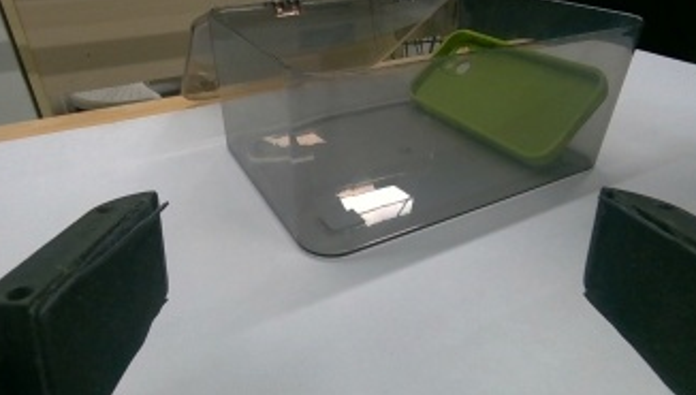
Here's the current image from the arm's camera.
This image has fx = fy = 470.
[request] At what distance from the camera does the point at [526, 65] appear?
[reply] 23.9 cm
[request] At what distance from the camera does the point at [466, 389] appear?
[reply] 18.0 cm
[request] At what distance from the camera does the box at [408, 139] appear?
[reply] 22.4 cm
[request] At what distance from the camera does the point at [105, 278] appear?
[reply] 7.3 cm
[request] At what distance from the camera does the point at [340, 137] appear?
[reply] 20.5 cm
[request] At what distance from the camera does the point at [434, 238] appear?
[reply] 25.8 cm
